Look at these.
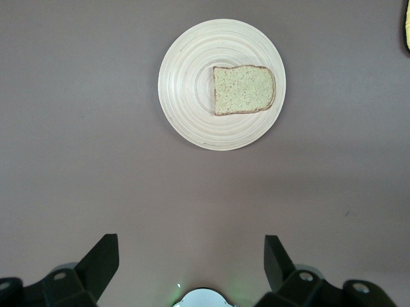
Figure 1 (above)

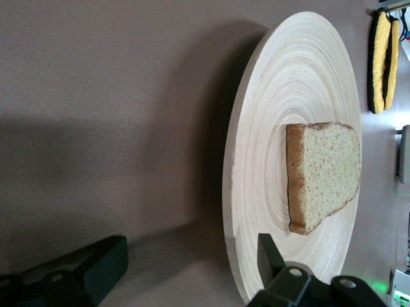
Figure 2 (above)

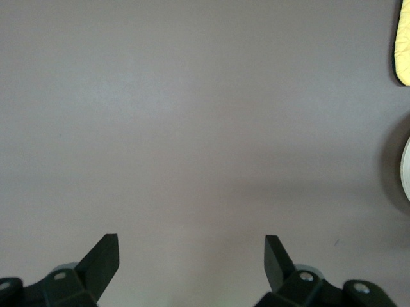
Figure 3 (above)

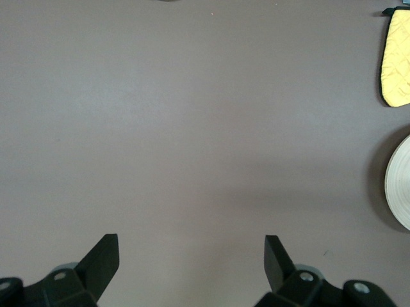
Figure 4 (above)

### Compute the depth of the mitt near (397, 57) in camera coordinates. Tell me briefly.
The depth is 59.4 cm.

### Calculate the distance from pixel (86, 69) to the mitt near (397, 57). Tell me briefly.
It's about 75.3 cm.

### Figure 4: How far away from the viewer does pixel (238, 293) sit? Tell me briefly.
It's 67.4 cm away.

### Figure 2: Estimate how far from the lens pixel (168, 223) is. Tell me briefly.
It's about 17.0 cm away.

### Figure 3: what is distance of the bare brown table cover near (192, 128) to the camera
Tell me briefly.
60.4 cm from the camera.

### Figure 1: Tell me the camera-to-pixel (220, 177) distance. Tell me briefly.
Depth: 67.0 cm.

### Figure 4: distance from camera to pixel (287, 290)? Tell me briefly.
About 9.8 cm from the camera.

